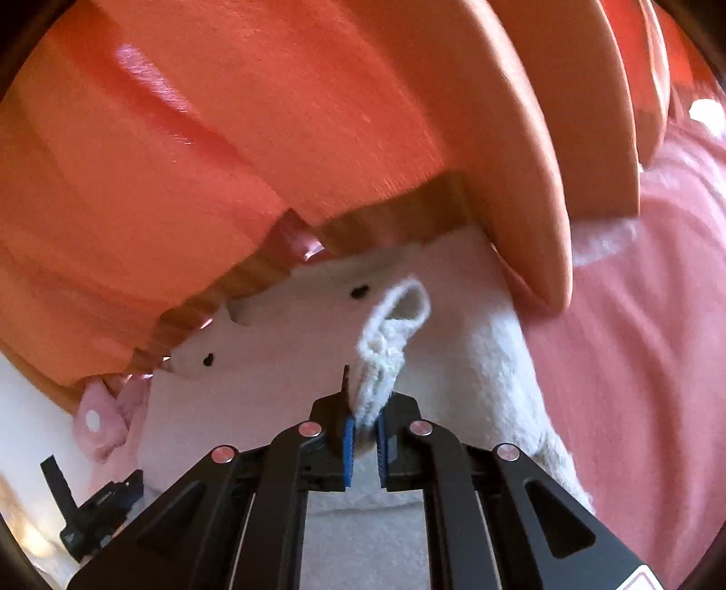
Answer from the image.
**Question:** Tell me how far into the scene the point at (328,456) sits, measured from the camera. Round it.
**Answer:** 0.07 meters

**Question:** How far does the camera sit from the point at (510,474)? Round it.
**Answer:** 0.06 meters

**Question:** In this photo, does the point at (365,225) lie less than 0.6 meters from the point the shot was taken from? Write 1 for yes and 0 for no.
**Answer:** 1

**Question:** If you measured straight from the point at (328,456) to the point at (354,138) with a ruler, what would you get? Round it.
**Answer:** 0.21 meters

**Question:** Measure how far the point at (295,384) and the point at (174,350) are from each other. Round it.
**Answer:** 0.27 meters

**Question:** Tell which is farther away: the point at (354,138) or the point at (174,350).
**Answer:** The point at (174,350)

